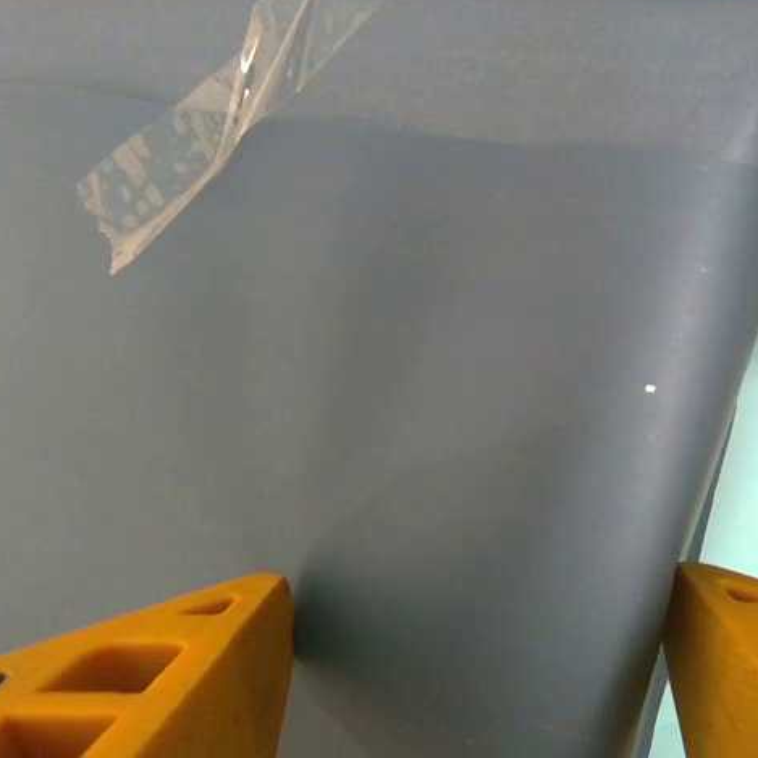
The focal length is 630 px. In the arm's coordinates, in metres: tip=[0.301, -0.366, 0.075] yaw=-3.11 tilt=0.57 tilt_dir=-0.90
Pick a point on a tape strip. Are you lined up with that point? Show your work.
Tape strip: pixel (201, 110)
Where the gripper would land: (474, 595)
Offset right in the image ≈ -0.043 m
Offset up in the image ≈ 0.074 m
Image right, in the arm's axes = (cos(yaw), sin(yaw)) = (cos(-3.11), sin(-3.11)) = (-1.000, -0.032)
Image up, in the arm's axes = (-sin(yaw), cos(yaw)) = (0.032, -1.000)
Move = offset right * image right + offset up * image up = -0.043 * (-1.000, -0.032) + 0.074 * (0.032, -1.000) = (0.045, -0.073) m
Goal = tip + move = (0.301, -0.366) + (0.045, -0.073) = (0.346, -0.439) m
Distance to move = sqrt(0.045^2 + (-0.073)^2) = 0.086 m
Lined up (within 0.02 m)? 0.086 >= 0.02, so no
